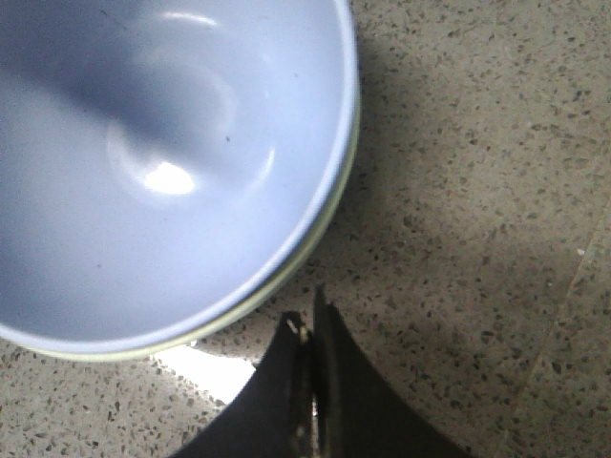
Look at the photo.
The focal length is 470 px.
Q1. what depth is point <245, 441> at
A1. 6.5cm

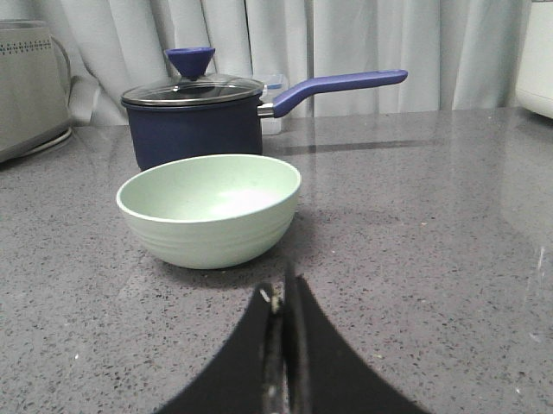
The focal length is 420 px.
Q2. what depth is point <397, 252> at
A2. 31.7cm

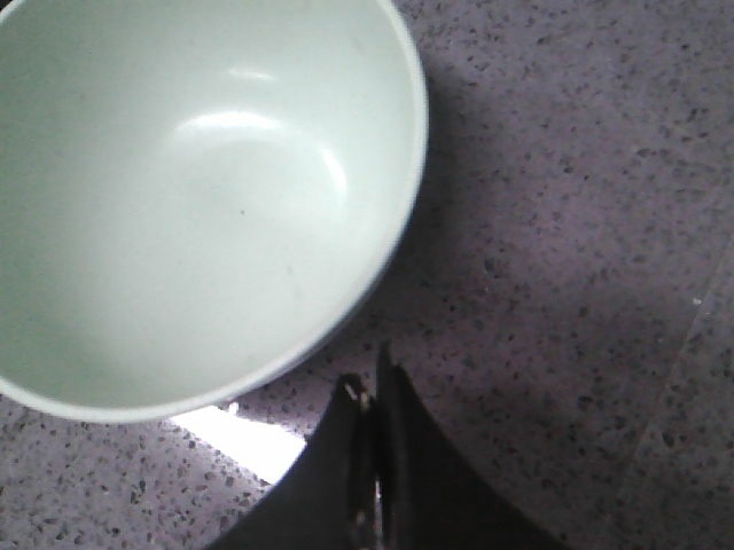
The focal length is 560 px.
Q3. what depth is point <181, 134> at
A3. 19.6cm

